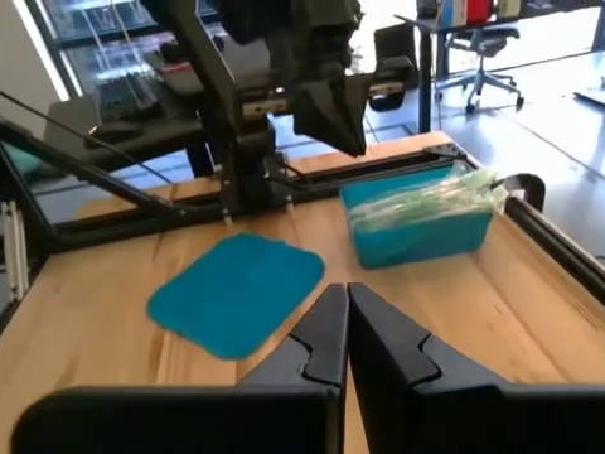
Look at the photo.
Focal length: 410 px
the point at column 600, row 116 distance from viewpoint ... 277.7 centimetres
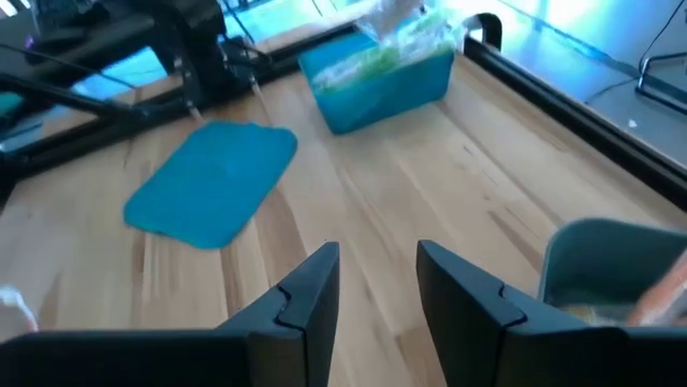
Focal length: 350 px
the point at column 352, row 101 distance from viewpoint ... 42.9 centimetres
